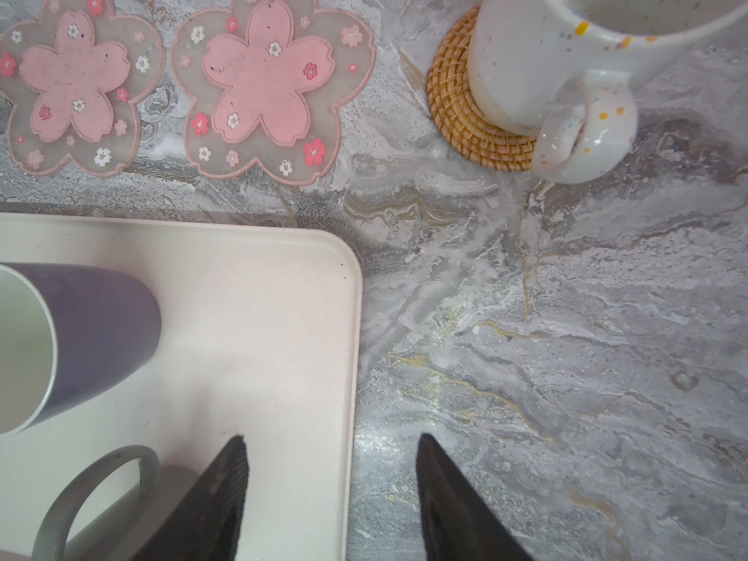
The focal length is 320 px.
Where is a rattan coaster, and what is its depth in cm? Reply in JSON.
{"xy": [487, 145], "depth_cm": 20.5}
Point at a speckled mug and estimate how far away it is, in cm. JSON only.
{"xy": [558, 57], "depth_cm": 12.6}
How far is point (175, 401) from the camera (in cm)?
24.2
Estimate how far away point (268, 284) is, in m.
0.230
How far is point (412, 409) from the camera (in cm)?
21.9
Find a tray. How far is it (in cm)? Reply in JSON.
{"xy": [250, 369], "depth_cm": 23.3}
